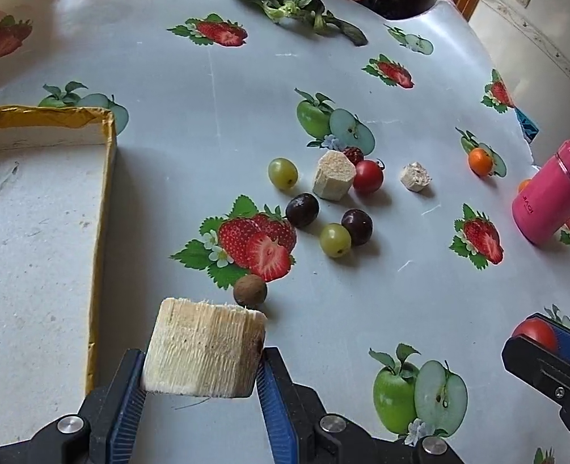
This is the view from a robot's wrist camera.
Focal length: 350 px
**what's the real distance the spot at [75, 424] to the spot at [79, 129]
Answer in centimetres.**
about 25.4 centimetres

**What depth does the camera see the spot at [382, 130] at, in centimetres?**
about 38.8 centimetres

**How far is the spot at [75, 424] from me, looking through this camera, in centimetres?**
about 6.5 centimetres

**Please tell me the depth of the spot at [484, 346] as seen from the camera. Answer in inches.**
about 10.5 inches

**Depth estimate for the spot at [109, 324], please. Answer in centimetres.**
about 19.4 centimetres

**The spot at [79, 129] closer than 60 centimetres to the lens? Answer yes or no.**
yes

